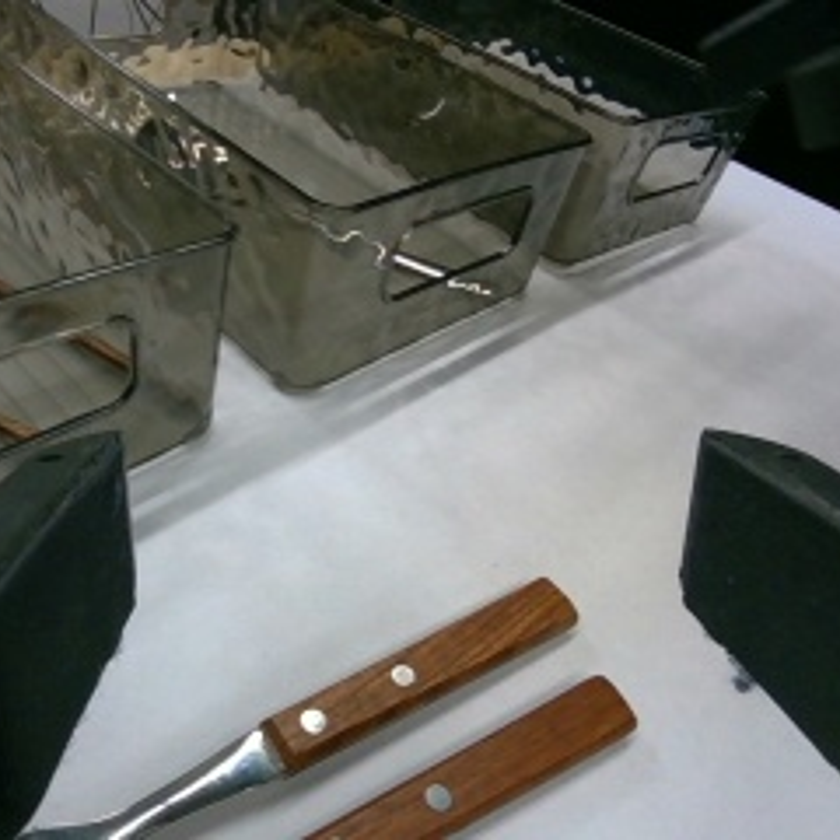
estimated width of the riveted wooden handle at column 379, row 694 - 1.4 centimetres
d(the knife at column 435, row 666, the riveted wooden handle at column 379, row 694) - 1.8 centimetres
